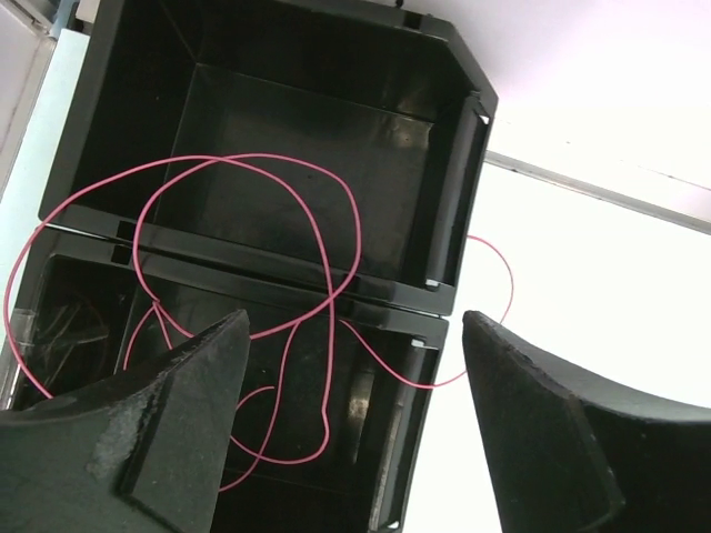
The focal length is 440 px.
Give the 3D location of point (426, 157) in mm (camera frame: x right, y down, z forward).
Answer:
(39, -67, 256)

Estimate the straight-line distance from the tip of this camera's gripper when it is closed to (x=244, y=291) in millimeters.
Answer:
51

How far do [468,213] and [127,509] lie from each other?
0.620 ft

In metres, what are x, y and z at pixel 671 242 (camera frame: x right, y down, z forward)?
(0.189, -0.017, 0.260)

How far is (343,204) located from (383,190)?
0.98 inches

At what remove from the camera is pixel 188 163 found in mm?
250

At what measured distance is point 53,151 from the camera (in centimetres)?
24.9

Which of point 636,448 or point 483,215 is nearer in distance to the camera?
point 636,448

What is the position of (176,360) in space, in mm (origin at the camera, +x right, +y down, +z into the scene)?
(-43, 21, 101)

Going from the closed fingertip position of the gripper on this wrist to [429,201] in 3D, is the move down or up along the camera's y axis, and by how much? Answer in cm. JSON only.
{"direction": "up", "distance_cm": 5.4}

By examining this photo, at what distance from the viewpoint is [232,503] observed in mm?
233

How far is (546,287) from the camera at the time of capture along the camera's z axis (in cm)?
25.6

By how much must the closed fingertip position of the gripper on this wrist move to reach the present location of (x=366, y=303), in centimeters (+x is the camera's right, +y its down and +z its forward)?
(0.5, -0.4, 2.5)

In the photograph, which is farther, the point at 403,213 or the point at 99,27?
the point at 403,213

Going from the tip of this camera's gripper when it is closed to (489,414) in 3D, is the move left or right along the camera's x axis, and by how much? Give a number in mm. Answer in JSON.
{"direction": "right", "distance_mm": 38}

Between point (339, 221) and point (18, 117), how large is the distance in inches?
8.10

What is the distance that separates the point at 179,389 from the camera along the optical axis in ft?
0.303

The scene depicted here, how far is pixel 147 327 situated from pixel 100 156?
0.336ft

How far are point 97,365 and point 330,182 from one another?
0.522ft

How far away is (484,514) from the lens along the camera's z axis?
25.0 cm

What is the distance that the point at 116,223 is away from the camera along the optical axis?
0.171m

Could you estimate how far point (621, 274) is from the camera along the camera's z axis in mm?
258

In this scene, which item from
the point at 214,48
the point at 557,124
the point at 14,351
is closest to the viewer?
the point at 14,351

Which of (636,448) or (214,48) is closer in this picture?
(636,448)

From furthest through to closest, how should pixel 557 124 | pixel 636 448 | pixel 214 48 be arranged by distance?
pixel 557 124
pixel 214 48
pixel 636 448

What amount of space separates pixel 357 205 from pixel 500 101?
10.1 centimetres

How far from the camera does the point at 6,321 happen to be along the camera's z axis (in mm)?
167
